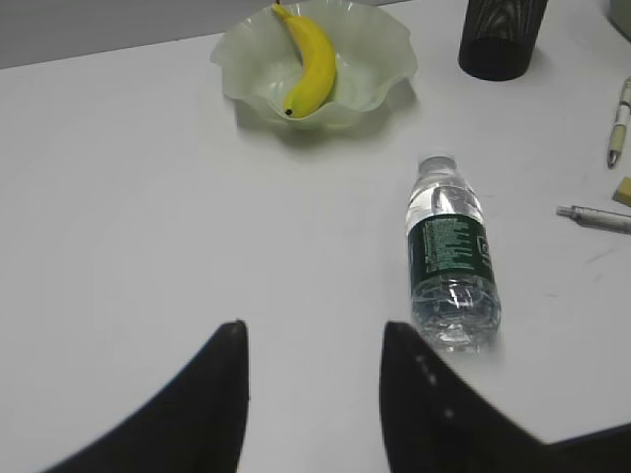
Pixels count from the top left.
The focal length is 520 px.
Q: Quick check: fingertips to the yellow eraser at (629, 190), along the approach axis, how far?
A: 33 centimeters ahead.
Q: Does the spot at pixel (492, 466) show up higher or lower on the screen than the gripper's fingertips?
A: The spot at pixel (492, 466) is lower in the picture.
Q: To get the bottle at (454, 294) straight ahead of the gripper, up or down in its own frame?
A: For pointing at the bottle at (454, 294), the required vertical shift in the gripper's own frame is down.
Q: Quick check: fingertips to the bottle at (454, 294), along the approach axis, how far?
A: 21 centimeters ahead.
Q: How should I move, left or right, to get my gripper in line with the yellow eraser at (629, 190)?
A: I'd say right.
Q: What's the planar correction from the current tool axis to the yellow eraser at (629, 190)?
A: Go 27 centimeters to the right and 6 centimeters down.
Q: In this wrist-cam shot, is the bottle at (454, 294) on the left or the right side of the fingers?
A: That's right.
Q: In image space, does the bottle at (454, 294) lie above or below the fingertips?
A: The bottle at (454, 294) appears above the fingertips in the 2D image.
